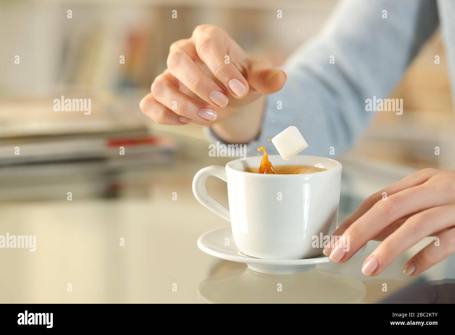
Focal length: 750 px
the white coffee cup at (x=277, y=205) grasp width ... 0.08 metres
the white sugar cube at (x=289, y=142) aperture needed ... 0.02 metres
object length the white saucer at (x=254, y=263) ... 0.13 metres
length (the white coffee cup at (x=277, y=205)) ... 0.11 metres
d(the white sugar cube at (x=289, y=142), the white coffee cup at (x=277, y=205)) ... 0.06 metres
